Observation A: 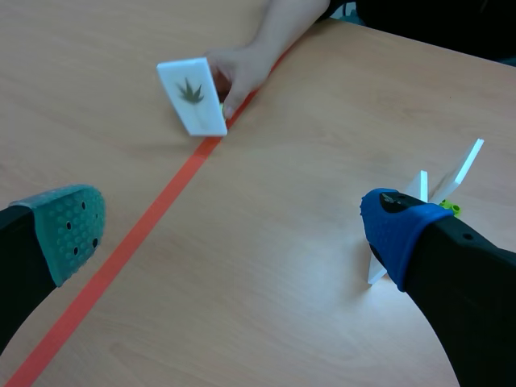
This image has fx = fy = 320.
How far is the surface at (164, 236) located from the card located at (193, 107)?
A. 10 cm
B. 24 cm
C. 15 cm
C
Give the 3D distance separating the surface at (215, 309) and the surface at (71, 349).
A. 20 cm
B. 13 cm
B
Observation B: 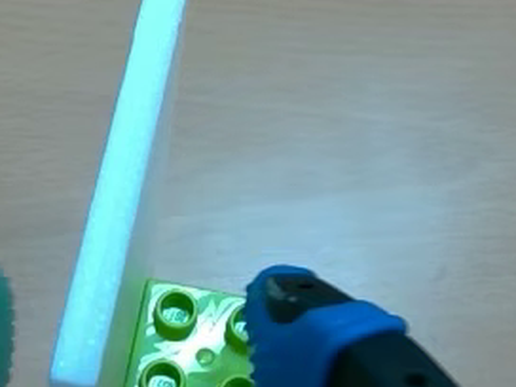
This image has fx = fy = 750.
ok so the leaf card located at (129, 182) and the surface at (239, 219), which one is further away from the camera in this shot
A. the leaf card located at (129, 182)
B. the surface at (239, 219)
B
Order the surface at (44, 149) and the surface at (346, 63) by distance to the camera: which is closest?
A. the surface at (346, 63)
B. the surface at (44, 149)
B
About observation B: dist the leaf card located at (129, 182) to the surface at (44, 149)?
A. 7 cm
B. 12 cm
B
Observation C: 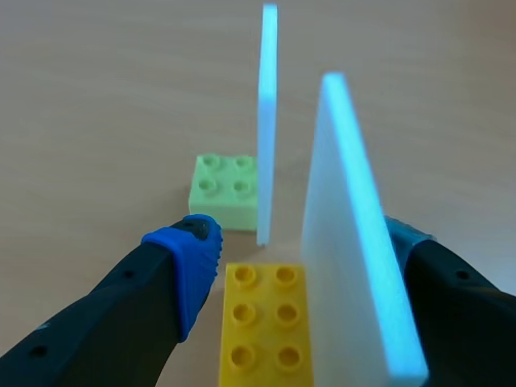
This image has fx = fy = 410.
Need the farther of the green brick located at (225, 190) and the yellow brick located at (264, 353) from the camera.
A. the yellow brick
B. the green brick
B
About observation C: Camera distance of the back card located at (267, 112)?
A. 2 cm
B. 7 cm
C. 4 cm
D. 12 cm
D
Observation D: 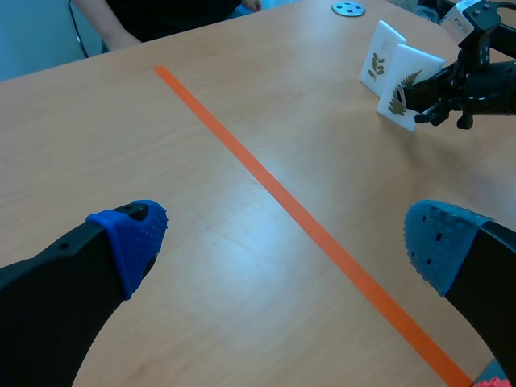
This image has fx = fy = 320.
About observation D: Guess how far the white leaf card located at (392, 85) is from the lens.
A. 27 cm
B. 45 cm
B
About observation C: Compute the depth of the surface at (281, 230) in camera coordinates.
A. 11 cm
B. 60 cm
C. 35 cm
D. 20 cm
D
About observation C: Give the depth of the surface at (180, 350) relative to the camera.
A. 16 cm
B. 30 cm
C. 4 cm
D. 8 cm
A
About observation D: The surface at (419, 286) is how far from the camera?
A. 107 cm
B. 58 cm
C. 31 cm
C
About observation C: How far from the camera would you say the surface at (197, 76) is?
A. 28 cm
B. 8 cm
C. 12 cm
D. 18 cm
A
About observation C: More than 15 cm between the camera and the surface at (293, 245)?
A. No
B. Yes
B
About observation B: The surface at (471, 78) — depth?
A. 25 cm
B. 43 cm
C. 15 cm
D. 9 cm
A
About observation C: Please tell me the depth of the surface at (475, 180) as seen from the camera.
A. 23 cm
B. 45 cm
A
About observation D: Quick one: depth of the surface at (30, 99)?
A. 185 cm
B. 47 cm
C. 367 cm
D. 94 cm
B
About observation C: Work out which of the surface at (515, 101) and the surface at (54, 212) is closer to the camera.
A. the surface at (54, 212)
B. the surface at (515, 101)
A
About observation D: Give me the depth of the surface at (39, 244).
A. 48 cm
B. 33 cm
B
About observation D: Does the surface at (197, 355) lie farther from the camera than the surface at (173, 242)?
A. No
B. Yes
A
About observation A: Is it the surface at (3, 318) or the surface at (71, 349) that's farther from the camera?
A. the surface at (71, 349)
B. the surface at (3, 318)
A
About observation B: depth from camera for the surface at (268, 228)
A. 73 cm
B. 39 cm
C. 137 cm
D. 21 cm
D
